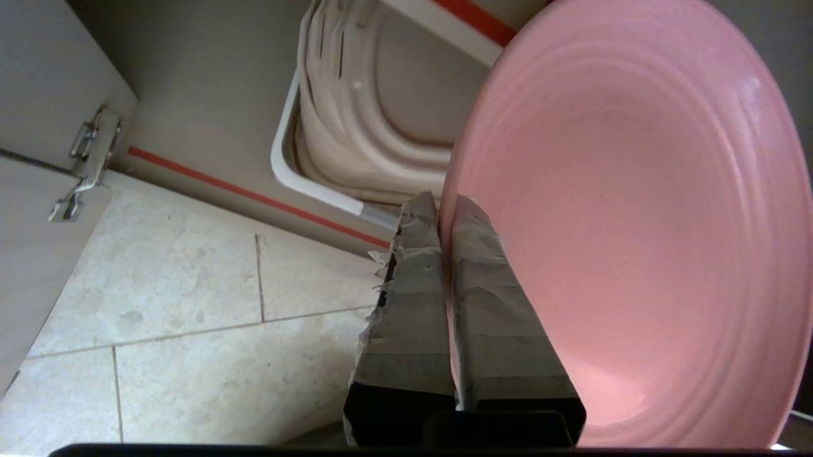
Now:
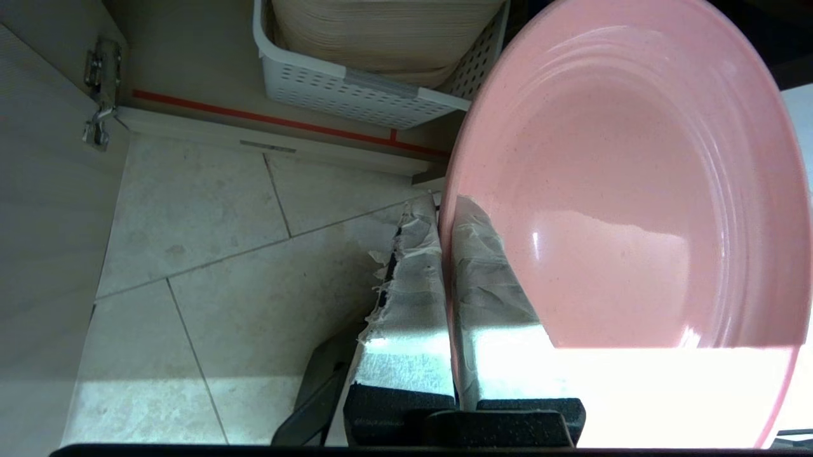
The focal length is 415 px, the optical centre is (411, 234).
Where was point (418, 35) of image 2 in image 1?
hidden
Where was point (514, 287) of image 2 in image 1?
on the gripper
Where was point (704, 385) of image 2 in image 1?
out of view
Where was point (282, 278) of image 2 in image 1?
[243, 365]
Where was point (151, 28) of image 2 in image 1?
[167, 88]
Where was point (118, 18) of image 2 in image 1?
[134, 71]
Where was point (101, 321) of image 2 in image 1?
[21, 385]
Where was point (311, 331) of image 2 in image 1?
[260, 428]
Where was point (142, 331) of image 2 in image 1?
[68, 403]
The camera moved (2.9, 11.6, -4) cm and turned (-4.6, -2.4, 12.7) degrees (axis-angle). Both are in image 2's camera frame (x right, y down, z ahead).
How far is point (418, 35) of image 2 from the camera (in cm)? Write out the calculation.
Same point in image 1: hidden, so can't triangulate
Estimated depth ≈ 40.3 cm
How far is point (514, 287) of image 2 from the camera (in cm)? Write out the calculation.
Same point in image 1: it moves with the camera, so can't triangulate
Estimated depth ≈ 8.9 cm
